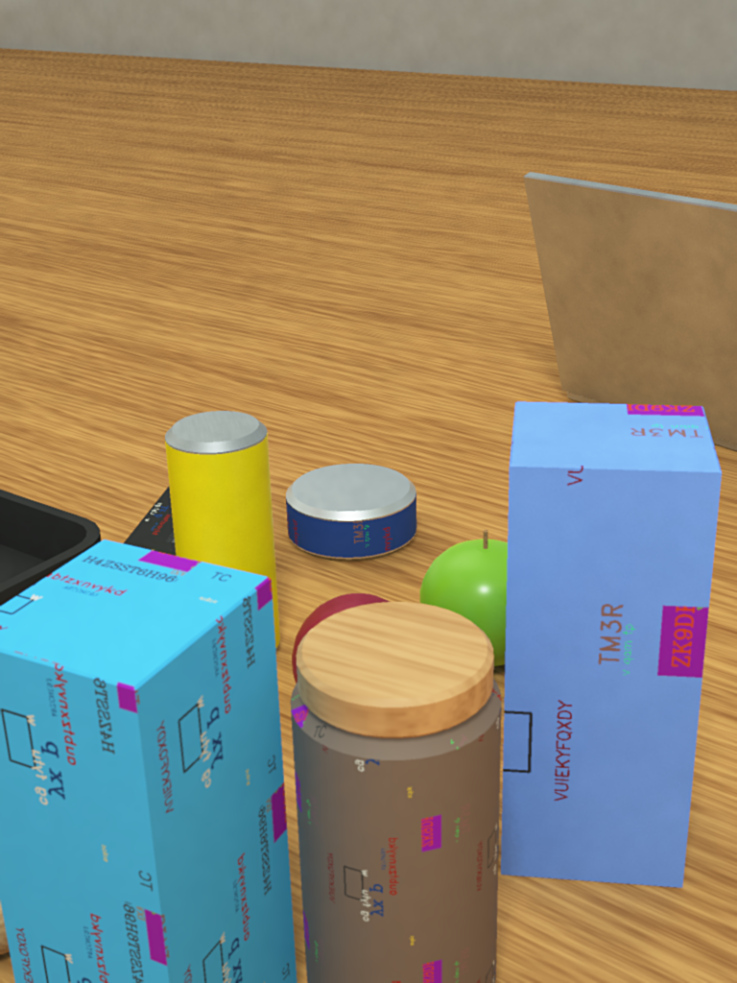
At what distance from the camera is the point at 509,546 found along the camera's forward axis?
0.483 metres

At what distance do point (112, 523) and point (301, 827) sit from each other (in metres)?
0.464

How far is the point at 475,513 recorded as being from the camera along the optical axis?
878mm

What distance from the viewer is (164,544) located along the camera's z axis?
0.756 metres

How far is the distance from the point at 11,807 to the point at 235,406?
27.52 inches

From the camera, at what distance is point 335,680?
41.6 centimetres

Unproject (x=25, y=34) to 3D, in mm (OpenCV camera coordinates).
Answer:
(-1116, -1487, 4185)

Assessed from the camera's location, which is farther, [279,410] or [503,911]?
[279,410]

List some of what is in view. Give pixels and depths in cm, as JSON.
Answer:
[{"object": "box", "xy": [605, 637], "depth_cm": 49.3}, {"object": "jar", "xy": [397, 796], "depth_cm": 41.5}]

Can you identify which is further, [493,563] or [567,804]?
[493,563]

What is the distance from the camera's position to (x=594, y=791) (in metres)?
0.523

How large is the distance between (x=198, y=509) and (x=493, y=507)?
28.5cm

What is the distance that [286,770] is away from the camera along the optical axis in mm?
619

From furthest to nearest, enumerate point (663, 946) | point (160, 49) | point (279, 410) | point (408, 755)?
point (160, 49) > point (279, 410) > point (663, 946) > point (408, 755)

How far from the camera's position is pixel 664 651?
1.614ft

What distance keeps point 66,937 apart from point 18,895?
0.83 inches

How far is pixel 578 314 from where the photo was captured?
3.306 ft

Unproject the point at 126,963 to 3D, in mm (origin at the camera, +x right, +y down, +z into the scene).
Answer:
(-77, 149, 407)
